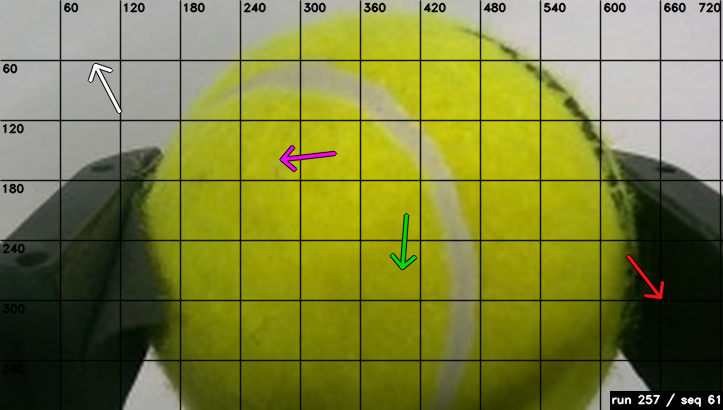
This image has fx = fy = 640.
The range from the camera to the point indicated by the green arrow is 0.07 meters.
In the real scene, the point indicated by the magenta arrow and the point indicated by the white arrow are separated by 0.13 meters, point to point.
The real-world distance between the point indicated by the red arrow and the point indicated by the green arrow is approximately 0.04 meters.
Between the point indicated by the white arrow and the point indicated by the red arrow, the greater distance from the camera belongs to the point indicated by the white arrow.
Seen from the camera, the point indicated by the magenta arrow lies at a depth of 0.07 meters.
